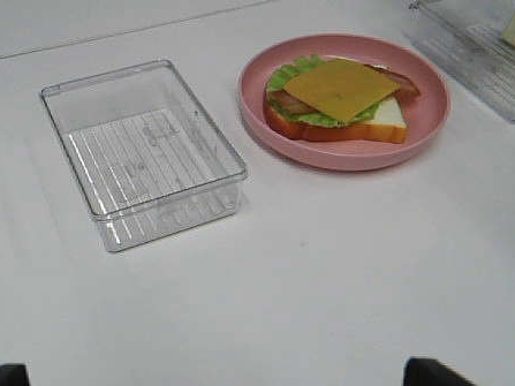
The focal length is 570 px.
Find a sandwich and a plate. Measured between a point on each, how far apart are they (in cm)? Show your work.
Sandwich: pixel (338, 98), depth ≈ 55.7 cm
Plate: pixel (425, 114), depth ≈ 56.9 cm
Gap across the image ≈ 9.0 cm
Depth gap = 56.9 - 55.7 = 1.2 cm
Straight-line distance = √(gap across the image² + depth gap²) = √(9.0² + 1.2²) = 9.1 cm
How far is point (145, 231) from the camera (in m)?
0.472
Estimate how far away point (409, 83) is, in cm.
57.9
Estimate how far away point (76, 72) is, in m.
0.649
